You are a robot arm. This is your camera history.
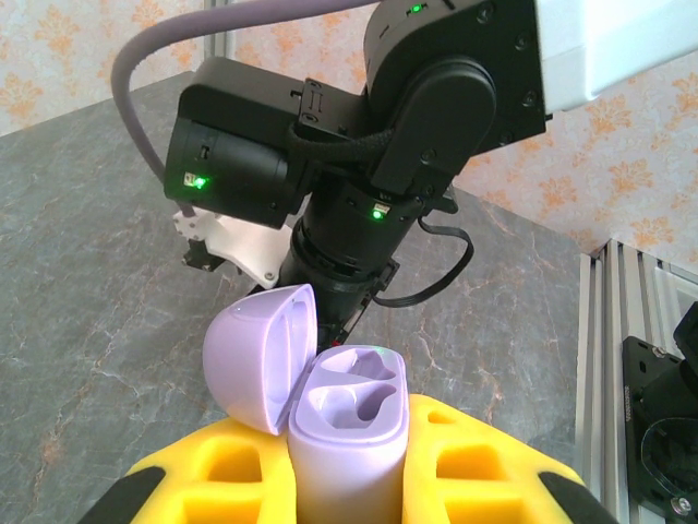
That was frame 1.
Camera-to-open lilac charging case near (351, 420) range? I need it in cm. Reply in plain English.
The open lilac charging case near (351, 420) appears at a camera distance of 8.0 cm.

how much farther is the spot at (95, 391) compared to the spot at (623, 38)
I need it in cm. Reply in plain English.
The depth gap between the spot at (623, 38) and the farther spot at (95, 391) is 16.6 cm.

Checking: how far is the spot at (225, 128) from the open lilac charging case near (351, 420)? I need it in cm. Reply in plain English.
The actual distance between the spot at (225, 128) and the open lilac charging case near (351, 420) is close to 14.9 cm.

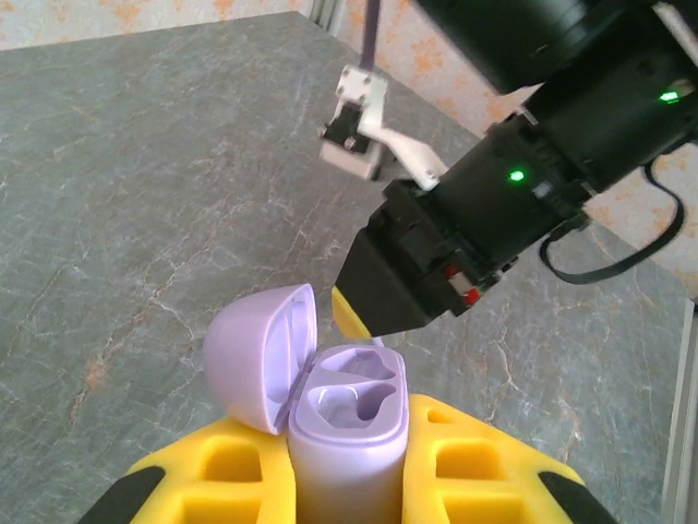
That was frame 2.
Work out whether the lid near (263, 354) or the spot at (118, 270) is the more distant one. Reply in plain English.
Depth comparison of the lid near (263, 354) and the spot at (118, 270): the farther is the spot at (118, 270).

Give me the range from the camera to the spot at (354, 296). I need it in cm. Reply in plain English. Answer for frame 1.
The spot at (354, 296) lies at roughly 25.3 cm from the camera.

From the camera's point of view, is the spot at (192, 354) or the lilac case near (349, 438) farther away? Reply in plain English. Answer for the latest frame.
Between the lilac case near (349, 438) and the spot at (192, 354), the more distant from the lens is the spot at (192, 354).

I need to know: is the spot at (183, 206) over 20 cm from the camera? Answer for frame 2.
Yes.

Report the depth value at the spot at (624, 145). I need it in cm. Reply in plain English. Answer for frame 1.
The z-distance from the camera to the spot at (624, 145) is 57.9 cm.

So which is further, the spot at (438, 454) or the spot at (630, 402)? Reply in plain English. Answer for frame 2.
For the spot at (438, 454) versus the spot at (630, 402), the deeper object is the spot at (630, 402).

